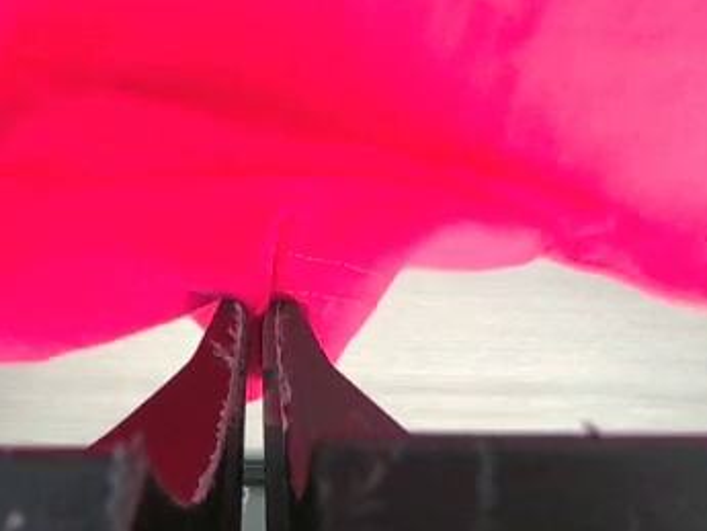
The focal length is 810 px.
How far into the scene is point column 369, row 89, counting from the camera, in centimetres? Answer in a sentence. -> Point column 369, row 89 is at a depth of 29.0 cm.
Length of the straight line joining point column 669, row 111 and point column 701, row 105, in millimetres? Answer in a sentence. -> Taking depth into account, point column 669, row 111 and point column 701, row 105 are 13 mm apart.
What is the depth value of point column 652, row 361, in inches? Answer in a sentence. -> Looking through the camera, point column 652, row 361 is about 15.1 in away.
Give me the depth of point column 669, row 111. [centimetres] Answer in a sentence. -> Point column 669, row 111 sits 31.9 cm from the camera.
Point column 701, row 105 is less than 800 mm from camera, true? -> Yes
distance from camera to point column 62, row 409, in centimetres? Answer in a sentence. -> From where the picture was taken, point column 62, row 409 is about 33.8 cm away.
